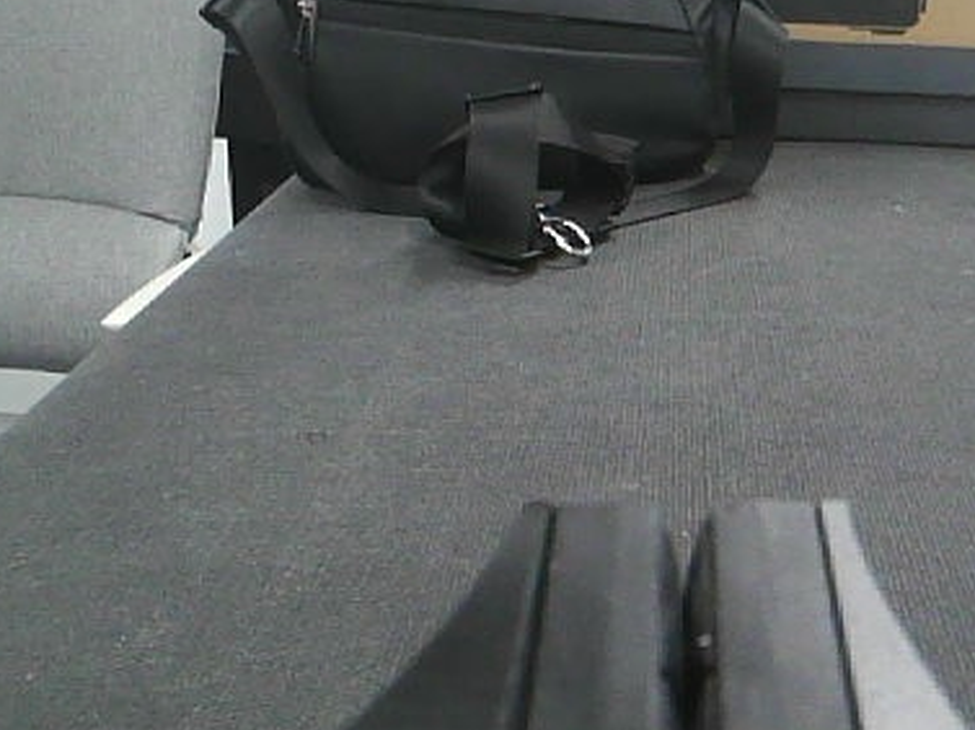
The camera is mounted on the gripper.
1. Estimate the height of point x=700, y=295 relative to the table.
0 mm
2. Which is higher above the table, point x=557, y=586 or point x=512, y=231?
Point x=557, y=586
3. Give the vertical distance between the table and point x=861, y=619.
175 mm
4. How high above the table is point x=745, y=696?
176 mm
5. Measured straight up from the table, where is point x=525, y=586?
176 mm
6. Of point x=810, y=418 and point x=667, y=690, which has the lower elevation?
Point x=810, y=418
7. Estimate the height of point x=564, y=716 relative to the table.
176 mm
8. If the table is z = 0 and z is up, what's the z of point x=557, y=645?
176 mm
